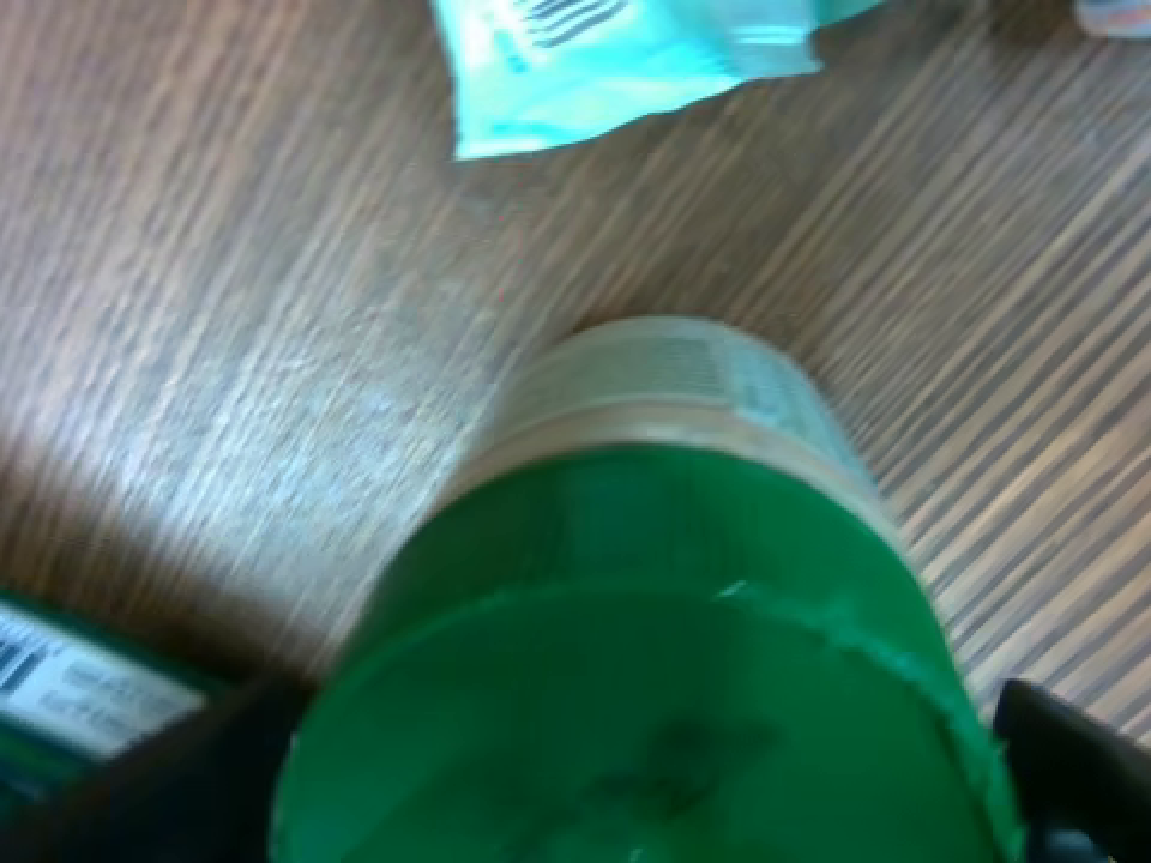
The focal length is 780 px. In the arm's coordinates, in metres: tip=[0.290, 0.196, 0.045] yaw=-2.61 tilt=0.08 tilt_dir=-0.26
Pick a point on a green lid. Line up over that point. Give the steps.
Green lid: pixel (643, 684)
Going straight down, the gripper lands at: (657, 505)
Error right in the image ≈ 0.001 m
Error up in the image ≈ 0.028 m (measured in the arm's xy plane; from this camera angle, the point appears below the landing spot)
Image right, in the arm's axes = (cos(yaw), sin(yaw)) = (cos(-2.61), sin(-2.61)) = (-0.862, -0.507)
Image up, in the arm's axes = (-sin(yaw), cos(yaw)) = (0.507, -0.862)
Move = error right × image right + error up × image up = 0.001 × (-0.862, -0.507) + 0.028 × (0.507, -0.862) = (0.013, -0.025) m
New position = tip + move = (0.290, 0.196) + (0.013, -0.025) = (0.303, 0.171) m
Distance to move = √(0.013² + (-0.025)²) = 0.028 m
Lined up before moving (within 0.02 m)? 0.028 ≥ 0.02, so no
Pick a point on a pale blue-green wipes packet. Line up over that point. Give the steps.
Pale blue-green wipes packet: pixel (569, 68)
Going straight down, the gripper lands at: (657, 505)
Error right in the image ≈ -0.012 m
Error up in the image ≈ 0.074 m
Image right, in the arm's axes = (cos(yaw), sin(yaw)) = (cos(-2.61), sin(-2.61)) = (-0.862, -0.507)
Image up, in the arm's axes = (-sin(yaw), cos(yaw)) = (0.507, -0.862)
Move = error right × image right + error up × image up = -0.012 × (-0.862, -0.507) + 0.074 × (0.507, -0.862) = (0.048, -0.058) m
New position = tip + move = (0.290, 0.196) + (0.048, -0.058) = (0.338, 0.138) m
Distance to move = √(0.048² + (-0.058)²) = 0.075 m
Lined up before moving (within 0.02 m)? 0.075 ≥ 0.02, so no
